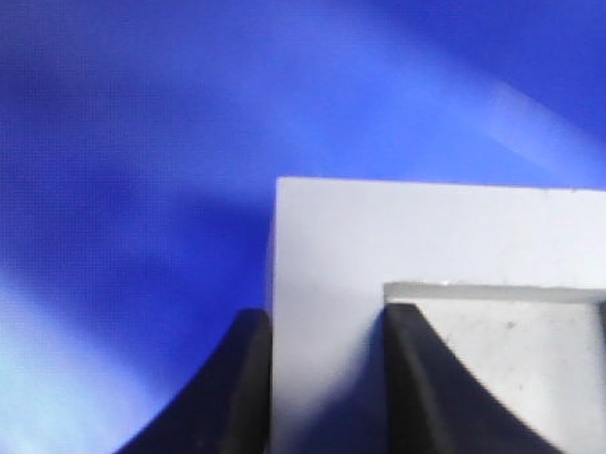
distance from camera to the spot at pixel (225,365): 9.5 cm
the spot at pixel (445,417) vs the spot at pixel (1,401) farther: The spot at pixel (1,401)
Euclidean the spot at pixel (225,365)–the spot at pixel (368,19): 22.8 cm
